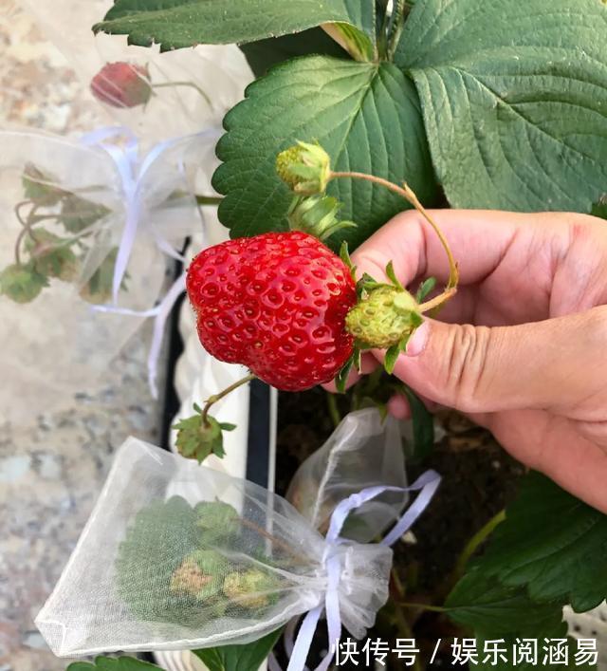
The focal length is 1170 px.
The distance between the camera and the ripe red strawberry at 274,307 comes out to 24.4cm.
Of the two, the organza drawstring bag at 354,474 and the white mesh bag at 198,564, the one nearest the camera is the white mesh bag.
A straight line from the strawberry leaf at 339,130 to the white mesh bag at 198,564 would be 11.5cm long.
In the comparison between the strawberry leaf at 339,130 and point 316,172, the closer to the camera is point 316,172.
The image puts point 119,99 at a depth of 36.0cm.
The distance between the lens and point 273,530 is 31.6cm.
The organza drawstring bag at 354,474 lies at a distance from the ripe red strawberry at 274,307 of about 11.7cm.
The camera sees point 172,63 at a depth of 35.3cm.
